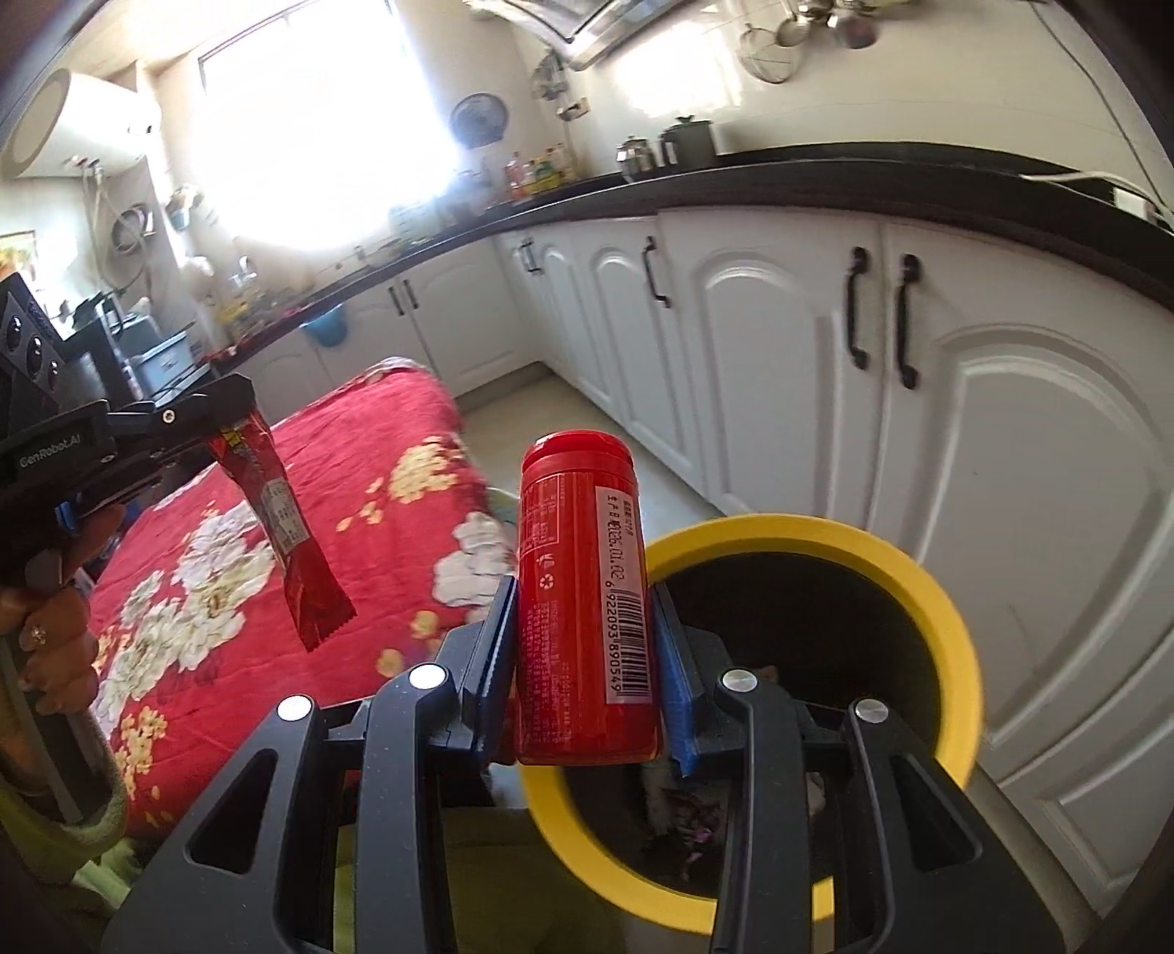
Of the yellow-rimmed bin near (813, 597) and the red floral cloth near (368, 501), the lower depth value goes to the yellow-rimmed bin.
The red tube-shaped container near (588, 707) is roughly 32 mm across.
